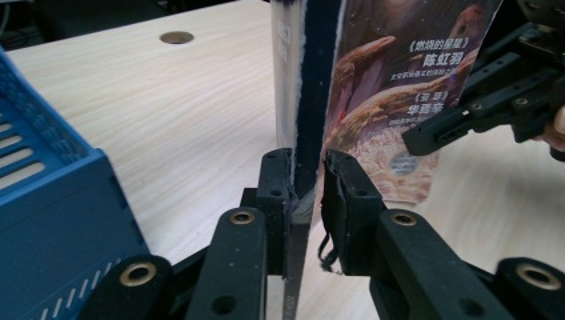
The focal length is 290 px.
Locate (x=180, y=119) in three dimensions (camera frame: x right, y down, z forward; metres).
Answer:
(-0.105, -0.042, 0.299)

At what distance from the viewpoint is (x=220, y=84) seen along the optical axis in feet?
1.157

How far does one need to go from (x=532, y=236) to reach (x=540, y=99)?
0.412 ft

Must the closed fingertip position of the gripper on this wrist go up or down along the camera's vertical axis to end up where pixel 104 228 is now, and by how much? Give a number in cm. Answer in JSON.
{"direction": "down", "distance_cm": 2.8}

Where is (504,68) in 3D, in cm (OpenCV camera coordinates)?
(15.9, -6.5, 20.5)

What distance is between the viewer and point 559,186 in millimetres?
276

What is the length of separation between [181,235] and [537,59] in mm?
272

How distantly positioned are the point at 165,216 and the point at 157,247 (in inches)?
0.98

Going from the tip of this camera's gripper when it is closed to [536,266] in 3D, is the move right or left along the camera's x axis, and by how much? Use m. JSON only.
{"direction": "right", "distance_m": 0.039}

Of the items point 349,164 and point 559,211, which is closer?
point 349,164

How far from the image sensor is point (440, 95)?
0.621 feet

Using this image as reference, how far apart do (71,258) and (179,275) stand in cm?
11.3

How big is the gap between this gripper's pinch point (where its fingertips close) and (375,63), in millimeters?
93

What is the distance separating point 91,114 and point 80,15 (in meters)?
0.926

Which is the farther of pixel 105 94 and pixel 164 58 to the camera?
pixel 164 58

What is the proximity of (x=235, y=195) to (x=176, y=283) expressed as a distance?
6.89 inches

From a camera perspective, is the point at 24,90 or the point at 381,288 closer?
the point at 381,288

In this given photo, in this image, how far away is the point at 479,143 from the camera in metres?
0.313

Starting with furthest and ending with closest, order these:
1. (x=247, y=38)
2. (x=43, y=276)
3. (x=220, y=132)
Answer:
1. (x=247, y=38)
2. (x=220, y=132)
3. (x=43, y=276)

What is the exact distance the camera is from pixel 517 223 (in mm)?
238

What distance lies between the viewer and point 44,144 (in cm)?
25.0

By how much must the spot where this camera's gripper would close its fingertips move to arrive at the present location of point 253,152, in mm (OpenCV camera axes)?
(-36, -14, 160)

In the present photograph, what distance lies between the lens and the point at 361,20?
147 millimetres

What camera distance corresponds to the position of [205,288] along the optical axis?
0.050m

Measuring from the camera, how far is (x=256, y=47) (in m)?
0.436

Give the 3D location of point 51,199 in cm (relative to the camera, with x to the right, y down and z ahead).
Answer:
(-9.5, 1.6, 11.8)

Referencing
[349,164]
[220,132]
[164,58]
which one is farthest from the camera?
[164,58]
